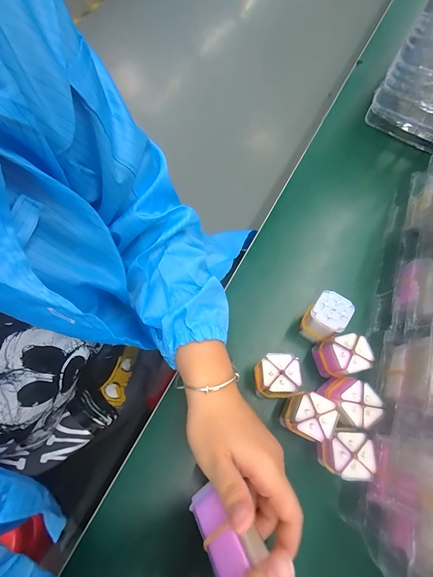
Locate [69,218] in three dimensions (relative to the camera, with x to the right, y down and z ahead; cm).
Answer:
(-10.1, -4.9, 19.9)

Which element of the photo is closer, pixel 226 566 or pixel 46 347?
pixel 226 566

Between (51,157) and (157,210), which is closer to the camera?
(51,157)

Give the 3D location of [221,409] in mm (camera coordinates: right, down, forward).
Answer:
(4, 102, 243)

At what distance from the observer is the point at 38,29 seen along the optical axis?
0.15m

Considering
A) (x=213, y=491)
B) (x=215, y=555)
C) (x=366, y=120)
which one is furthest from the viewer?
(x=366, y=120)

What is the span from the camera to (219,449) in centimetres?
22.0

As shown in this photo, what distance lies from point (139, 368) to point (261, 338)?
0.19 metres

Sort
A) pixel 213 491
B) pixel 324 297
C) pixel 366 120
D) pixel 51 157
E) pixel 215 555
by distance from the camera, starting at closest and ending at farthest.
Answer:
pixel 51 157, pixel 215 555, pixel 213 491, pixel 324 297, pixel 366 120

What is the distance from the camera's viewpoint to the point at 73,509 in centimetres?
39.3

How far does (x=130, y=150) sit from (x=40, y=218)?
0.09 meters

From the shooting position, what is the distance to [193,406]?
0.25 metres

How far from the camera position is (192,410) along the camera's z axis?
246 millimetres

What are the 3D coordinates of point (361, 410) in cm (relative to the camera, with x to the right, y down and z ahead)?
(12.2, 10.3, 24.5)

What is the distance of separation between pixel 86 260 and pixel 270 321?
20.7 cm

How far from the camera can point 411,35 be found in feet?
1.13

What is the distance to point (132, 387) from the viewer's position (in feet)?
1.32

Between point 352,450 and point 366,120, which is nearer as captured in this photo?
point 352,450

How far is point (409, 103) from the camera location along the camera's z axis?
392 mm

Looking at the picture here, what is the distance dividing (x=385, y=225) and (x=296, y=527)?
34.9 centimetres

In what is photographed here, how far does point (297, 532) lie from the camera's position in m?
0.21

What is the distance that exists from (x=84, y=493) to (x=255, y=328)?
1.125 feet

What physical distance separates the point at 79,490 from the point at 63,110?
1.499 ft
